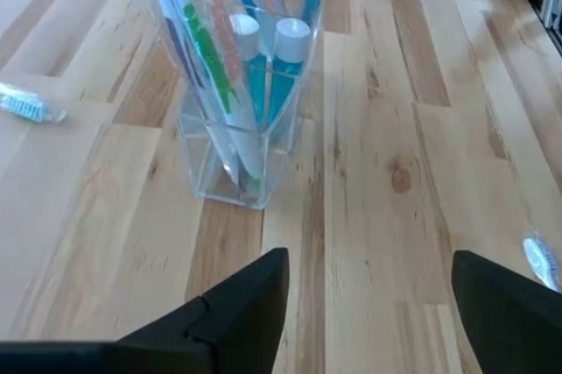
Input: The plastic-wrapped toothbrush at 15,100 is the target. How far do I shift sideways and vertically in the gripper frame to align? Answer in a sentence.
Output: Aligning the claw with the plastic-wrapped toothbrush at 15,100 in the tool frame takes 24.9 centimeters left and 3.5 centimeters up.
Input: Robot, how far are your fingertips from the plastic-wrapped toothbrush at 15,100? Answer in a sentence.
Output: The gap between the jaw tips and the plastic-wrapped toothbrush at 15,100 is about 31.4 centimeters.
